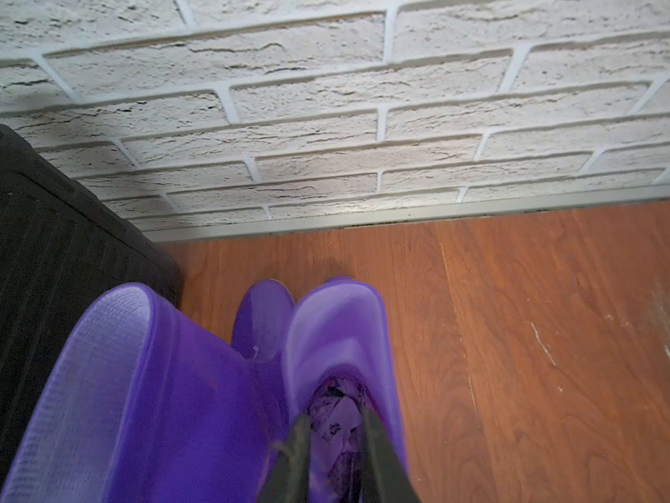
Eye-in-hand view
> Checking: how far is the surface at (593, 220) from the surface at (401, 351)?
34.7 centimetres
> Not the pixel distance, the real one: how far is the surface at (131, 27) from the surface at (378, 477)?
35.0 centimetres
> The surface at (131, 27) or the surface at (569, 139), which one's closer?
The surface at (131, 27)
